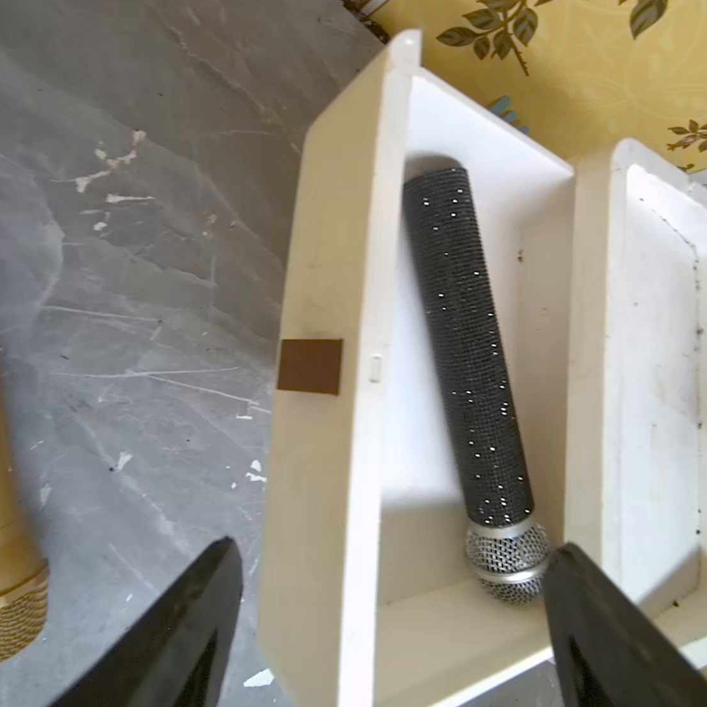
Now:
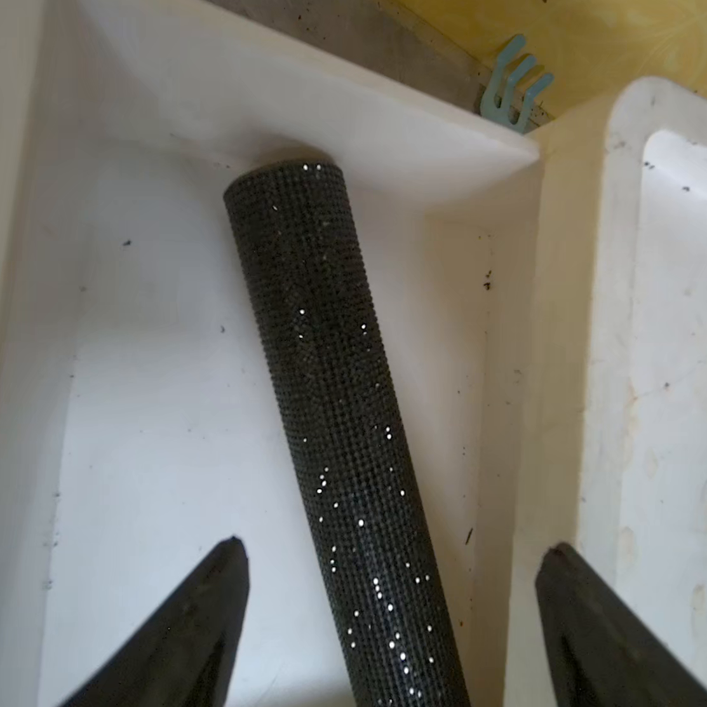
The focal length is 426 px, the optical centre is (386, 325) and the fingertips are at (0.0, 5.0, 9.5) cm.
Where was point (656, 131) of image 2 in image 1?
[631, 164]
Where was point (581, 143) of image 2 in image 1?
[597, 167]
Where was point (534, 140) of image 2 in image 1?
[570, 164]
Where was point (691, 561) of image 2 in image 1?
[648, 413]
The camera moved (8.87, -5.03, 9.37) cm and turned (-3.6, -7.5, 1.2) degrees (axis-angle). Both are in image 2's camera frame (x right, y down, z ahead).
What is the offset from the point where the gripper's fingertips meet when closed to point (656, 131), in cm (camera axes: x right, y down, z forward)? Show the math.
Same point in image 1: (631, 164)
Lens distortion: small
Corrected for the turn = (631, 164) rotated by (3.6, 7.5, -1.2) degrees = (716, 109)
Parallax in x = 716 - 656 = 60 px
Pixels from centre = 716 - 386 = 330 px
Depth = (focal length * move right - pixels from centre * move ahead) / parallax = (426 * 8.87 - 330 * 9.37) / 60 = (3778.62 - 3092.1) / 60 = 686.52 / 60 = 11.4 cm
Right of the camera: about 7.2 cm
Down from the camera: about -4.9 cm
Offset = (right, down, depth) - fingertips = (7.2, -4.9, 11.4) - (0.0, 5.0, 9.5) = (7.2, -9.9, 1.9) cm
Between the fingers? no
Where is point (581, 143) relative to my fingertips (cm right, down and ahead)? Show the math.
Same point in image 1: (597, 167)
Lens distortion: small
Corrected for the turn = (597, 167) rotated by (3.6, 7.5, -1.2) degrees = (675, 116)
Parallax in x = 675 - 581 = 94 px
Pixels from centre = 675 - 386 = 289 px
Depth = (focal length * move right - pixels from centre * move ahead) / parallax = (426 * 8.87 - 289 * 9.37) / 94 = (3778.62 - 2707.93) / 94 = 1070.69 / 94 = 11.4 cm
Right of the camera: about 5.2 cm
Down from the camera: about -4.6 cm
Offset = (right, down, depth) - fingertips = (5.2, -4.6, 11.4) - (0.0, 5.0, 9.5) = (5.2, -9.6, 1.9) cm
Between the fingers? no
